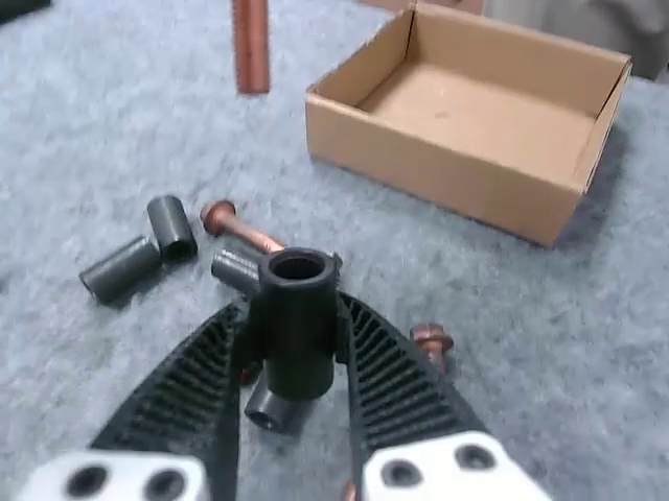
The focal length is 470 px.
[request] What's the camera depth reading for point x=336, y=76? Roughly is fine.
[reply] 29 centimeters
[request] closer to camera: point x=313, y=433 or point x=42, y=112?
[reply] Point x=313, y=433
[request] For this image, is the camera closer to point x=291, y=340 or not, when compared with point x=629, y=240? Answer yes or no.
[reply] Yes
[request] Distance of point x=363, y=335 from the lens? Roughly is fine.
[reply] 12 centimeters
[request] What distance is point x=193, y=289 from the camera at? Roughly is fine.
[reply] 23 centimeters
